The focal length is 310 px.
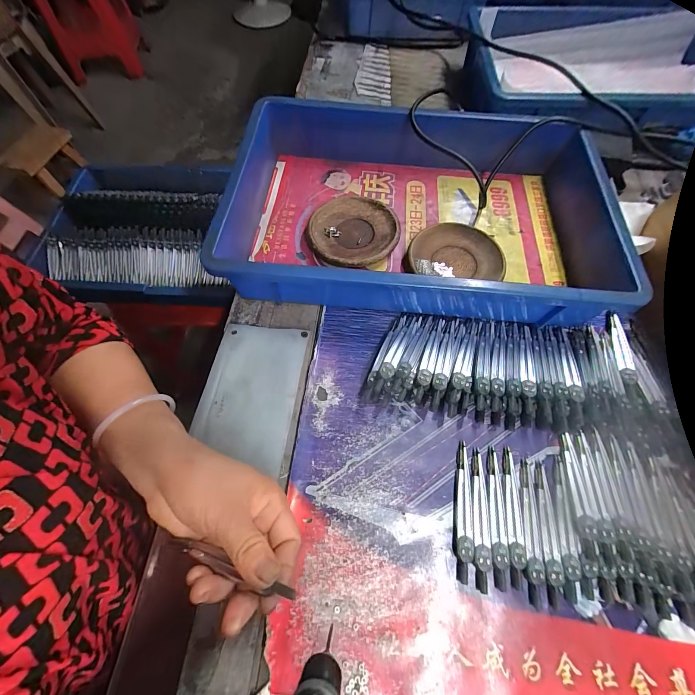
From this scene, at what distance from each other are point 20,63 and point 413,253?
194.3cm

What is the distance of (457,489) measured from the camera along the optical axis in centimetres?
29.2

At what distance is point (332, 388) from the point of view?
1.087ft

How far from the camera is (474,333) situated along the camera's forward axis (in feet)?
1.15

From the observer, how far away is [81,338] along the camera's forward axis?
284 millimetres

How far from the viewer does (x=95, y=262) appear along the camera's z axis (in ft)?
1.77

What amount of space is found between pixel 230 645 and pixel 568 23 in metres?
1.01

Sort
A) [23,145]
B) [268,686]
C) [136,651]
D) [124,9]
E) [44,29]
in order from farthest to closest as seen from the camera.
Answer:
[124,9] > [44,29] > [23,145] > [136,651] > [268,686]

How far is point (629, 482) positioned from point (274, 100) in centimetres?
57.6

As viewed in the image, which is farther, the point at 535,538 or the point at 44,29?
the point at 44,29

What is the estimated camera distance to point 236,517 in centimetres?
21.6

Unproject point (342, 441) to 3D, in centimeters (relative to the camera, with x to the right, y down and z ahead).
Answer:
(-0.5, 9.3, 30.8)

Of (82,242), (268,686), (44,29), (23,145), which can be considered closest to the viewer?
(268,686)

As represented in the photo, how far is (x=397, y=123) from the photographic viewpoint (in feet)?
1.37

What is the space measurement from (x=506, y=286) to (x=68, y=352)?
0.40m

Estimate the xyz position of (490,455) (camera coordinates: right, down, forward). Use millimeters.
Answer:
(139, 106, 305)

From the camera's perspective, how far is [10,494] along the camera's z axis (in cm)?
16.7

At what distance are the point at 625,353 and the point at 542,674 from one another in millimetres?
303

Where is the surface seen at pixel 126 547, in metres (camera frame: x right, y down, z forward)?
(-0.174, 0.157, 0.246)

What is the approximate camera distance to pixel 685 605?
253 mm

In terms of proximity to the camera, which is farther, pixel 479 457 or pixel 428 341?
pixel 428 341

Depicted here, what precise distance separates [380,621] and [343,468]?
119mm

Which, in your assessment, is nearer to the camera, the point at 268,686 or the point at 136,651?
the point at 268,686
